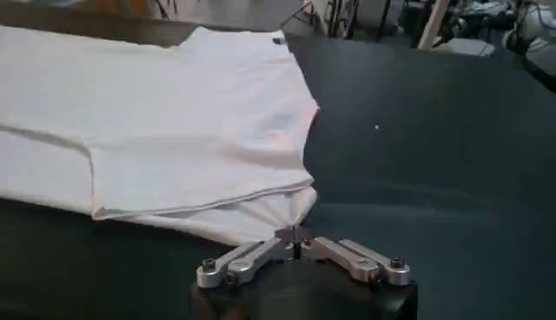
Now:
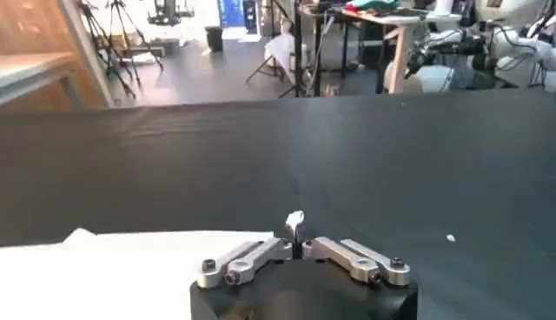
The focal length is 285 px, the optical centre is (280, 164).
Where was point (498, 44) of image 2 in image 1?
[529, 23]
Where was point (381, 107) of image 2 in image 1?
[377, 53]
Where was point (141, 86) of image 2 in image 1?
[176, 11]
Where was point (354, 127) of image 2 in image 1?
[348, 63]
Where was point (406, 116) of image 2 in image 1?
[393, 62]
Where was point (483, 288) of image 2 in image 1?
[382, 150]
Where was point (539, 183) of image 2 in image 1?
[457, 116]
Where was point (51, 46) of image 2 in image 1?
out of view
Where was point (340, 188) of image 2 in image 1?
[321, 94]
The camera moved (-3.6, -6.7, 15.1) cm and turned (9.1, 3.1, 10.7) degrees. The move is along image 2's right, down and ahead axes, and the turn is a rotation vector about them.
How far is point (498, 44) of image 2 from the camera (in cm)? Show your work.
In image 1: (529, 23)
Lens distortion: small
Without the rotation = (529, 23) rotated by (-9.1, -3.1, -10.7) degrees = (464, 43)
Parallax in x = 464 - 498 = -34 px
Pixels from centre = 464 - 280 = 184 px
Depth = (focal length * move right - pixels from centre * move ahead) / parallax = (285 * (-3.6) - 184 * 15.1) / (-34) = (-1026 - 2778.4) / (-34) = -3804.4 / (-34) = 111.9 cm
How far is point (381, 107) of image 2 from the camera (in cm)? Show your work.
In image 1: (377, 53)
Lens distortion: small
Without the rotation = (377, 53) rotated by (-9.1, -3.1, -10.7) degrees = (339, 90)
Parallax in x = 339 - 381 = -42 px
Pixels from centre = 339 - 280 = 59 px
Depth = (focal length * move right - pixels from centre * move ahead) / parallax = (285 * (-3.6) - 59 * 15.1) / (-42) = (-1026 - 890.9) / (-42) = -1916.9 / (-42) = 45.6 cm
